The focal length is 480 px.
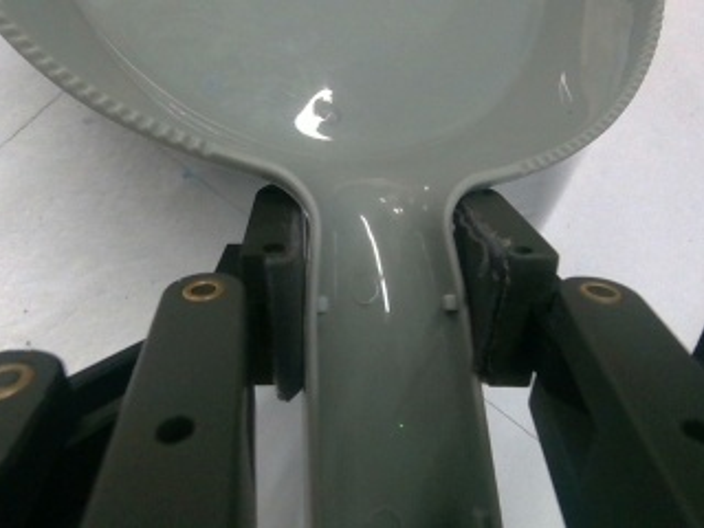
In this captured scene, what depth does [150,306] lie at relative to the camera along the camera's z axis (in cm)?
12.5

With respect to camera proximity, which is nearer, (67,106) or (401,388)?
(401,388)

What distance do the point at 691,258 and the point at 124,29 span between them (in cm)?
18.2

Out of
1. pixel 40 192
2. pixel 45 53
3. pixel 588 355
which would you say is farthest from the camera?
pixel 40 192

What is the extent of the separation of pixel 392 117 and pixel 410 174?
2.6 centimetres

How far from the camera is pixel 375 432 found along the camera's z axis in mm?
83

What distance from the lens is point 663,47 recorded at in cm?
17.7

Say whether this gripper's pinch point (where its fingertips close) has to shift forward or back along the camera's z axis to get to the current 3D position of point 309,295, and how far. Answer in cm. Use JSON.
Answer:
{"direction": "back", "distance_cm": 1.9}

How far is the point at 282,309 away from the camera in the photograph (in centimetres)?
8.1

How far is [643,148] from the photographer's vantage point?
166 mm

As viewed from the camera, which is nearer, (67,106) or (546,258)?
(546,258)

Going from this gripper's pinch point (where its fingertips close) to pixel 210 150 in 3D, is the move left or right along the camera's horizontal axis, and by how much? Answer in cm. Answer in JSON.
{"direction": "left", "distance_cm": 3.0}

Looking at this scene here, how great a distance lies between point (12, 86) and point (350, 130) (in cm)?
9.7

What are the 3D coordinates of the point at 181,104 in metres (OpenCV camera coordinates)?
(-0.040, -0.037, 0.111)

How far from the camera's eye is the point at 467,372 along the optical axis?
8.7 centimetres

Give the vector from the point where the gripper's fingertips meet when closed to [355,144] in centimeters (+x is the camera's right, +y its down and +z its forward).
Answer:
(-0.2, -2.6, 1.3)

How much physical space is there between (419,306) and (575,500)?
39 millimetres

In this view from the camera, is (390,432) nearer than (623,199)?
Yes

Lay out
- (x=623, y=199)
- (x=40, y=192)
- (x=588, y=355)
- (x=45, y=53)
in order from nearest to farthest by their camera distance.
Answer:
(x=588, y=355) < (x=45, y=53) < (x=40, y=192) < (x=623, y=199)

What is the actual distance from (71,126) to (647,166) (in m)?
0.183

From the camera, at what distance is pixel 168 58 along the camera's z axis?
0.369 ft

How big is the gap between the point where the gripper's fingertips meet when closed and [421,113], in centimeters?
4.3

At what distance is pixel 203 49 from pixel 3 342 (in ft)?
0.288

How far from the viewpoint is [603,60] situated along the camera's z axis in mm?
128

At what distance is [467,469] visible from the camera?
8.0 centimetres

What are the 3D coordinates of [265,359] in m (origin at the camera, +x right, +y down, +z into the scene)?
(-0.016, 0.017, 0.085)

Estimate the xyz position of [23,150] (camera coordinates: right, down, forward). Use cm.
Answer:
(-9.0, -3.1, 12.8)
